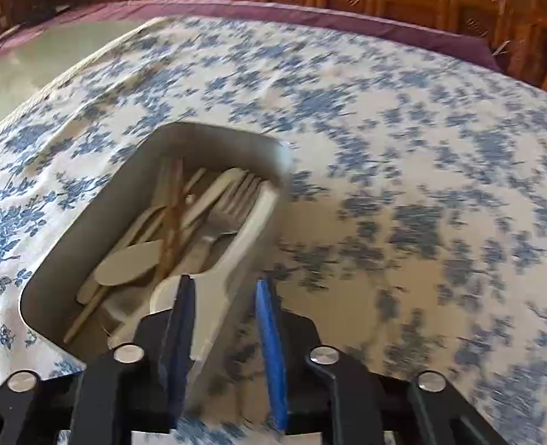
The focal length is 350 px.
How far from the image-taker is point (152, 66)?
19.10 inches

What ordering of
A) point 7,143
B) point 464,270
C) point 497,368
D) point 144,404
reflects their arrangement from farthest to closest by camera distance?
1. point 7,143
2. point 464,270
3. point 497,368
4. point 144,404

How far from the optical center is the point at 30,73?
51.7cm

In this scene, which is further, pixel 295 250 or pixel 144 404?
pixel 295 250

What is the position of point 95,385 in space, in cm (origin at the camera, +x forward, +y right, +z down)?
(6.3, -3.7, 3.6)

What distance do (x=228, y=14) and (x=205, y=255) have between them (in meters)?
1.06

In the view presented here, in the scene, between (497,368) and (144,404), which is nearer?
(144,404)

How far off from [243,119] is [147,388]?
1.146ft

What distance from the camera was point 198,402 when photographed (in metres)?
0.19

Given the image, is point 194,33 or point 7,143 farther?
point 194,33

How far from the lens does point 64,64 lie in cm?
52.5

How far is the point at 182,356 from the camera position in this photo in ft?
0.29

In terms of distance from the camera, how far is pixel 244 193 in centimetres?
29.3

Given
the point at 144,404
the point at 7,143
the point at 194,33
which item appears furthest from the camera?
the point at 194,33

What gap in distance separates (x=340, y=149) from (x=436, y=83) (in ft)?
0.86

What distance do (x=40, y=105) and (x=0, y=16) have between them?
1394 millimetres

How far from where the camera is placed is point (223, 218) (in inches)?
11.08

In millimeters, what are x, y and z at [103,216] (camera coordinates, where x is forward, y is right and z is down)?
(236, -124, -3)

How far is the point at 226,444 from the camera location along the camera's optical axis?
0.17 metres

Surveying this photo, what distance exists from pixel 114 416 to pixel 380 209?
277mm

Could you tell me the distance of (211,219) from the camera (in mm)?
281

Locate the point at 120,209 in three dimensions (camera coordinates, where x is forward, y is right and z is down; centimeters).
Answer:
(25.4, -11.8, -0.9)

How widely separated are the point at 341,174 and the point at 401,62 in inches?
12.91
